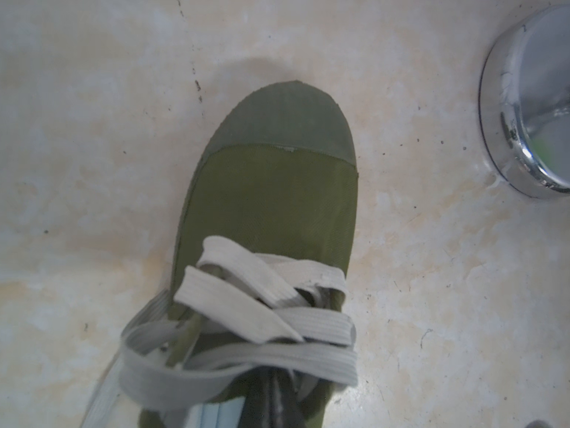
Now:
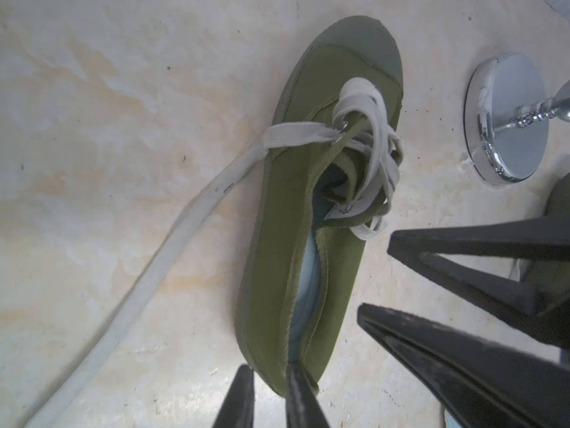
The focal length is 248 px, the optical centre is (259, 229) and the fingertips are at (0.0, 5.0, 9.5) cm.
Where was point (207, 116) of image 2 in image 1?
[104, 268]
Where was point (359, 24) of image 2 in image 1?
[266, 101]
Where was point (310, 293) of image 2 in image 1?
out of view
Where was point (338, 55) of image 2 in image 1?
[239, 156]
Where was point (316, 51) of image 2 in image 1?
[207, 165]
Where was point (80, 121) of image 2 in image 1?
out of view
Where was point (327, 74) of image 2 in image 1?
[225, 191]
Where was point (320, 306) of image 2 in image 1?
out of view
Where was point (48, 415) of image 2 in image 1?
out of view
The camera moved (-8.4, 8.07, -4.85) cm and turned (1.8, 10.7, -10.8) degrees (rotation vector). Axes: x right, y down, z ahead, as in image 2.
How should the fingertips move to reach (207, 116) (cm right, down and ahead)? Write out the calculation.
Same point in image 1: (104, 268)
Lens distortion: small
With the camera's turn undone = (104, 268) rotated by (-1.8, -10.7, 10.8) degrees = (23, 243)
Parallax in x = 23 − 207 = -184 px
Pixels from centre = 23 − 259 = -236 px
Depth = (focal length × move right − pixels from centre × move ahead) / parallax = (248 × (-8.4) − (-236) × (-4.85)) / (-184) = (-2083.2 − 1144.6) / (-184) = -3227.8 / (-184) = 17.5 cm
Right of the camera ≈ -3.7 cm
Down from the camera ≈ -7.5 cm
From the fingertips = (right, down, depth) − fingertips = (-3.7, -7.5, 17.5) − (0.0, 5.0, 9.5) = (-3.7, -12.5, 8.0) cm
Between the fingers? no
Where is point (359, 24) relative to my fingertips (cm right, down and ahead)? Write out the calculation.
Same point in image 1: (266, 101)
Lens distortion: small
With the camera's turn undone = (266, 101) rotated by (-1.8, -10.7, 10.8) degrees = (243, 109)
Parallax in x = 243 − 359 = -116 px
Pixels from centre = 243 − 259 = -16 px
Depth = (focal length × move right − pixels from centre × move ahead) / parallax = (248 × (-8.4) − (-16) × (-4.85)) / (-116) = (-2083.2 − 77.6) / (-116) = -2160.8 / (-116) = 18.6 cm
Right of the camera ≈ 7.4 cm
Down from the camera ≈ -14.4 cm
From the fingertips = (right, down, depth) − fingertips = (7.4, -14.4, 18.6) − (0.0, 5.0, 9.5) = (7.4, -19.4, 9.1) cm
Between the fingers? no
